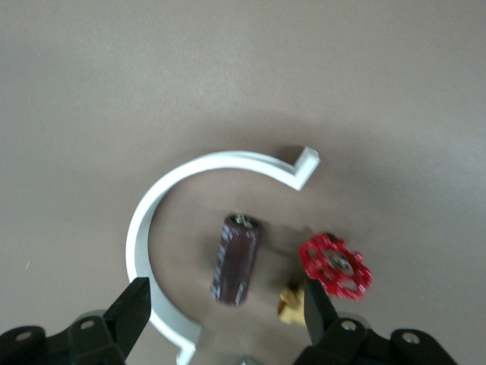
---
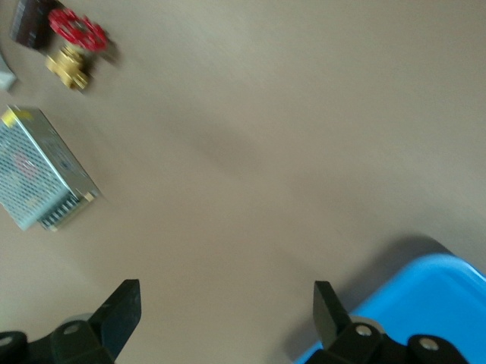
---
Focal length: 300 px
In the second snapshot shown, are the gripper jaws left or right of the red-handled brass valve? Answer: right
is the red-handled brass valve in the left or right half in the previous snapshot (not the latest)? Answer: right
